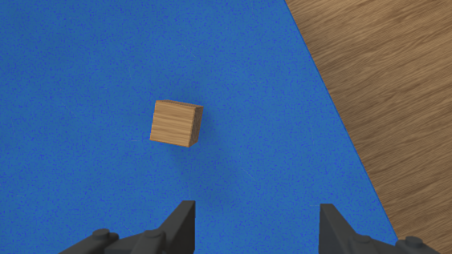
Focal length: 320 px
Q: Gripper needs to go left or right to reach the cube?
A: That's left.
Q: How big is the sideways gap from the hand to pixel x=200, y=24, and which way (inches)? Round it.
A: Maybe 3 inches left.
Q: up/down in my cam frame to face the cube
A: Should be up.
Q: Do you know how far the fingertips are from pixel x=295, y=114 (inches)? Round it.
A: I'd put it at 11 inches.
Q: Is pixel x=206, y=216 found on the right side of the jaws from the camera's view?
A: nope
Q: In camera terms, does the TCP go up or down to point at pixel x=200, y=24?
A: Up, in the image.
